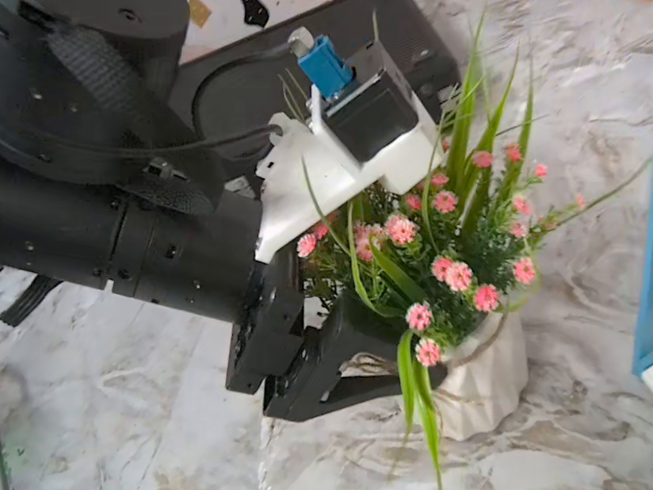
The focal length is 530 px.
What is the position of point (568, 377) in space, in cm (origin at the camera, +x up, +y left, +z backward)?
(-7.8, -15.4, -31.0)

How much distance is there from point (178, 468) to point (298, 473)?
0.092 m

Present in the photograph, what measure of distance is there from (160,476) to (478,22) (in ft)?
1.748

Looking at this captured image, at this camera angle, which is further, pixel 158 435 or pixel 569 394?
pixel 158 435

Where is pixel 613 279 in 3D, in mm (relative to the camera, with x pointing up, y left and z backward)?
(-21, -201, -340)

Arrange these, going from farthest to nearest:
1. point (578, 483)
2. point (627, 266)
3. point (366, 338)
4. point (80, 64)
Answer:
point (627, 266) > point (578, 483) > point (366, 338) > point (80, 64)

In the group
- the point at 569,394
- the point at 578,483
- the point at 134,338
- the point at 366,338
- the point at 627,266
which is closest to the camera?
the point at 366,338

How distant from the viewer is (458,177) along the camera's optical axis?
0.794 feet

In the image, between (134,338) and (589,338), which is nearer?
(589,338)

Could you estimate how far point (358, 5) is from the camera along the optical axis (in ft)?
1.987

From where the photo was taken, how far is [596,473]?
0.876 feet

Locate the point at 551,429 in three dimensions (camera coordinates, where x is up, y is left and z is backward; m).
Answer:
(-0.104, -0.136, -0.295)

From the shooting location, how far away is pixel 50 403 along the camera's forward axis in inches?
19.07

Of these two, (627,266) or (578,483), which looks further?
(627,266)

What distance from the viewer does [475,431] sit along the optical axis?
12.19 inches

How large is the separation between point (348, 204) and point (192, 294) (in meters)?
0.077

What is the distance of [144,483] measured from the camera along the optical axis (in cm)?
39.7

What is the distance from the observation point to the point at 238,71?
23.59 inches

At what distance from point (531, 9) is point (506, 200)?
1.491ft

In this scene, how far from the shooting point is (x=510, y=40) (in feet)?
1.885

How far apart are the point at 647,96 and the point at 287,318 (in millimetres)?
395

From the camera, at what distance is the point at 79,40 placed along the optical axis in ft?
0.592

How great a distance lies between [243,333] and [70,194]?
0.081 metres
